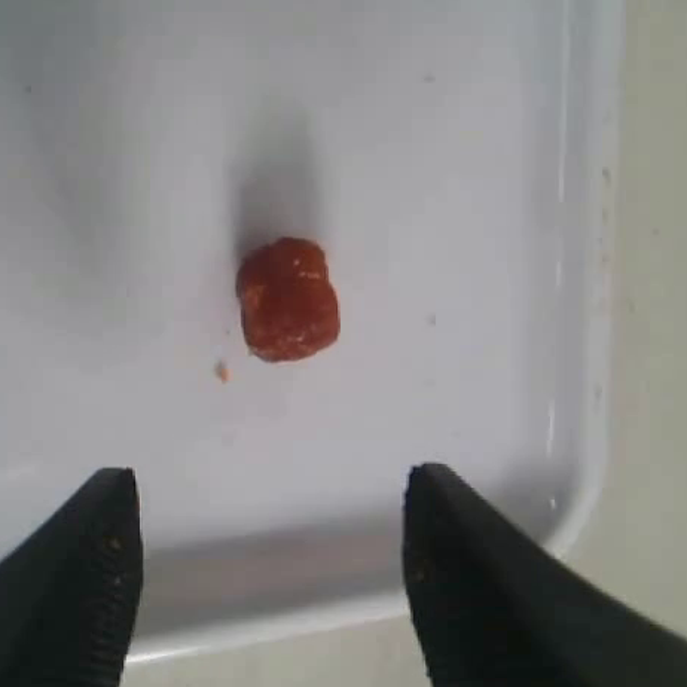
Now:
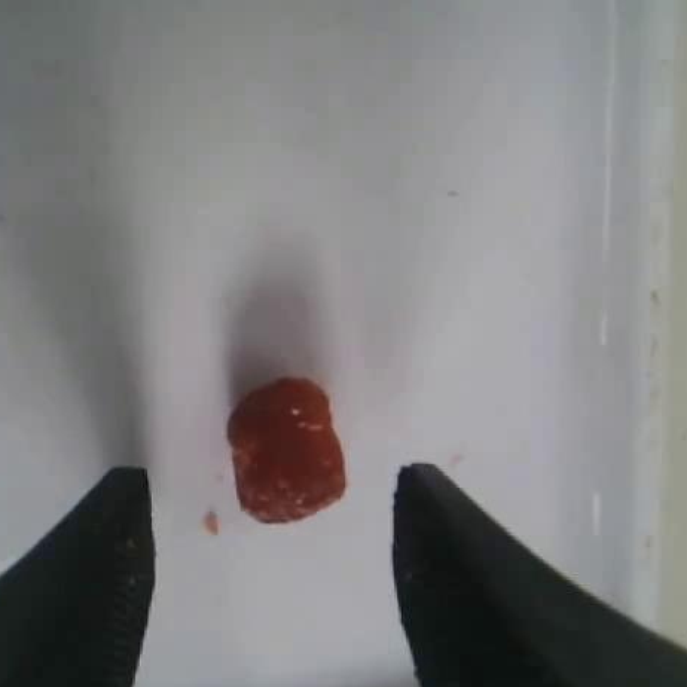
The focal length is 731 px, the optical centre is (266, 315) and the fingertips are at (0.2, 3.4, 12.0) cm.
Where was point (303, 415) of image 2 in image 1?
[303, 266]
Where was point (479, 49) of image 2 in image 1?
out of view
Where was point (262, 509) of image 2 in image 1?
[269, 346]
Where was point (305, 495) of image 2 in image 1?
[306, 335]
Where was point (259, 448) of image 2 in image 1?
[266, 292]
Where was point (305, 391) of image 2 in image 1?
[304, 247]
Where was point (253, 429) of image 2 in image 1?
[260, 276]
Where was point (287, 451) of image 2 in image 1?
[290, 295]
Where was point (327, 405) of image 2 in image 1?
[323, 258]
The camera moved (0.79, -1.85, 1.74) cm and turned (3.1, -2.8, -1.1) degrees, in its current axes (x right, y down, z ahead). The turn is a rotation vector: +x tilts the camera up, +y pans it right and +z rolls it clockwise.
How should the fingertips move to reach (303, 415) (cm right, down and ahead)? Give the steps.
In image 1: (303, 266)
Lens distortion: small
With the camera's turn undone = (303, 266) rotated by (-3.1, 2.8, 1.1) degrees = (339, 307)
Disparity in y = 307 - 415 = -108 px
Pixels from centre = 307 - 315 = -8 px
Depth = (focal length * move down - pixels from centre * move ahead) / disparity = (731 * (-1.85) - (-8) * 1.74) / (-108) = (-1352.35 - (-13.92)) / (-108) = -1338.43 / (-108) = 12.4 cm
Right of the camera = (x - centre x) * depth / focal length = (303 - 266) * 12.4 / 731 = 0.6 cm
Down from the camera = (y - centre y) * depth / focal length = (415 - 315) * 12.4 / 731 = 1.7 cm
From the fingertips = (right, down, depth) - fingertips = (0.6, 1.7, 12.4) - (0.2, 3.4, 12.0) = (0.4, -1.7, 0.4) cm
Would the fingertips close on that exact spot? maybe
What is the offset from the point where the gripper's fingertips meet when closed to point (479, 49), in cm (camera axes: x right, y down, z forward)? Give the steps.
In image 1: out of view, so can't triangulate
Depth by eye ~ 14.2 cm
Right of the camera = (x - centre x) * depth / focal length = (479 - 266) * 14.2 / 731 = 4.1 cm
Down from the camera = (y - centre y) * depth / focal length = (49 - 315) * 14.2 / 731 = -5.2 cm
From the fingertips = (right, down, depth) - fingertips = (4.1, -5.2, 14.2) - (0.2, 3.4, 12.0) = (3.9, -8.6, 2.2) cm
Would the fingertips close on that exact spot? no
